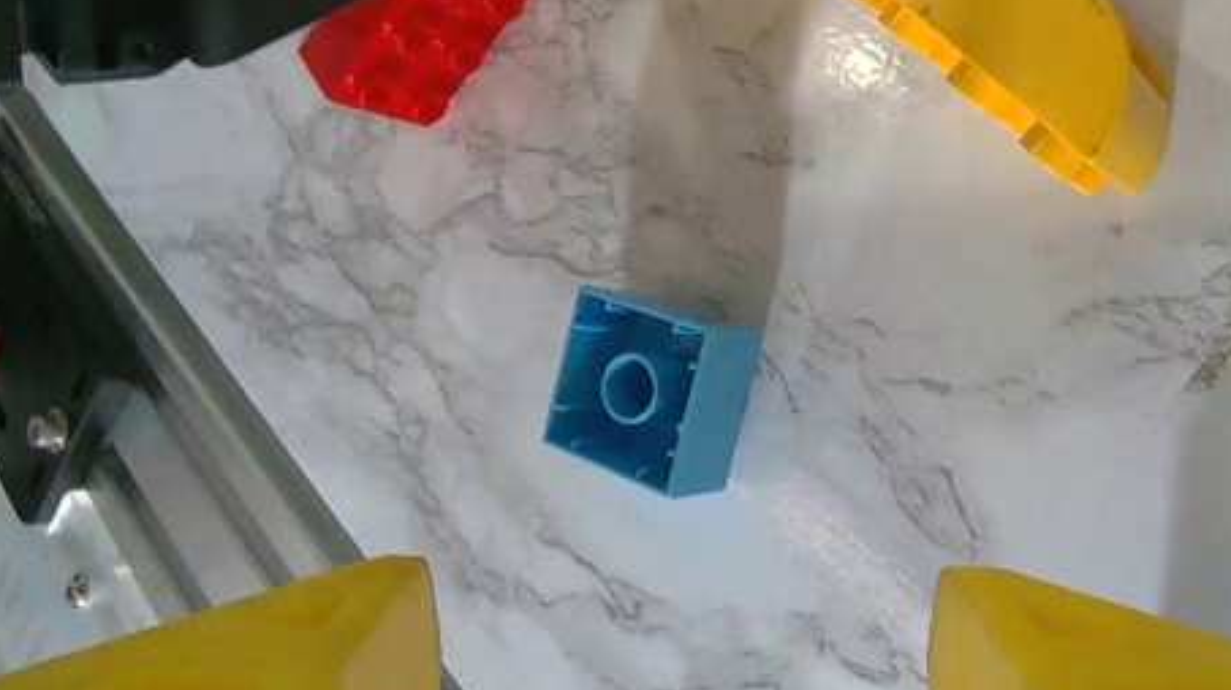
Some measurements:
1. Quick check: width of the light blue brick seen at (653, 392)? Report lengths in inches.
1.4 inches
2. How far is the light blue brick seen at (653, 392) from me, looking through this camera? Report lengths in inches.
8.1 inches
